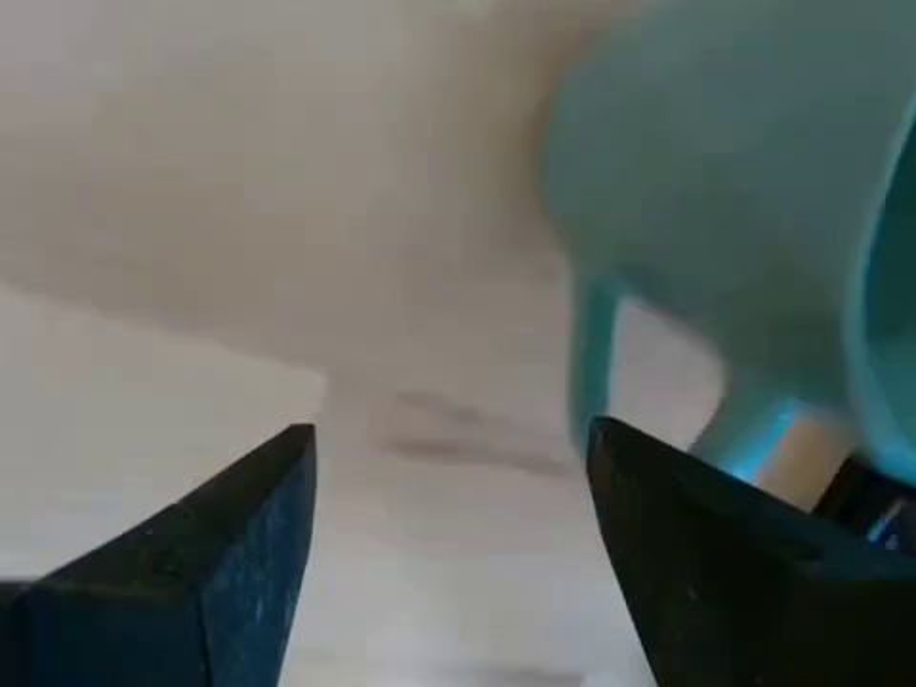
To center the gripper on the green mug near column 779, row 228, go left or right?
right

